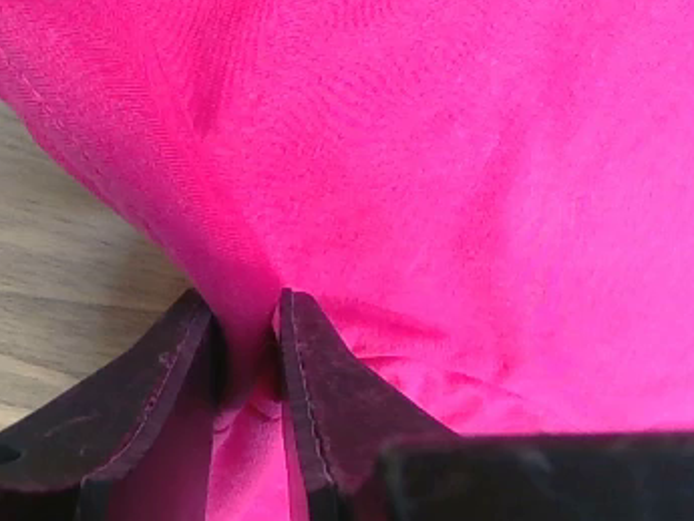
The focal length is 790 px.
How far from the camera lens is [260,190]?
0.168 m

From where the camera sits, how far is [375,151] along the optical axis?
17.2 centimetres

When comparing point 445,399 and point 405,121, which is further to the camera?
point 445,399

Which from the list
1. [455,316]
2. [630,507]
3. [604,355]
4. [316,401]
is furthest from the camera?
[604,355]

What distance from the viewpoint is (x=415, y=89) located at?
0.166 m

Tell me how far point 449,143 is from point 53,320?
0.319 ft

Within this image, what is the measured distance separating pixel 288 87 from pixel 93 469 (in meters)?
0.104

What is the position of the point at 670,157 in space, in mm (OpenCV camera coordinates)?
(79, -25, 198)

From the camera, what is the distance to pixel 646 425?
25.1 centimetres

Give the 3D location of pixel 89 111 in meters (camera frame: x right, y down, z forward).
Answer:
(-0.046, -0.027, 0.137)

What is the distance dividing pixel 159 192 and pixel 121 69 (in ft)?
0.079

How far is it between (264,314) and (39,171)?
54 millimetres

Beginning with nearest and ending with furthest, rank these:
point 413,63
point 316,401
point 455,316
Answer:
point 316,401 < point 413,63 < point 455,316

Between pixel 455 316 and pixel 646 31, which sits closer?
pixel 646 31

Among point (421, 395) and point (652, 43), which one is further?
point (421, 395)

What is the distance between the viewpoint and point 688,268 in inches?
8.70

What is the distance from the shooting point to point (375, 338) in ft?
0.653

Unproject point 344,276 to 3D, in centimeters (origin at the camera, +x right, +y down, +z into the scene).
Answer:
(-0.1, 0.4, 18.8)

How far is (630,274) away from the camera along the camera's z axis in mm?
215

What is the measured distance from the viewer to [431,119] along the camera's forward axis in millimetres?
172

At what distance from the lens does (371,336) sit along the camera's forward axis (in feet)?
0.652

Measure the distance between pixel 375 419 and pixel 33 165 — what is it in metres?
0.100

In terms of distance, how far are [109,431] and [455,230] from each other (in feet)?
0.401
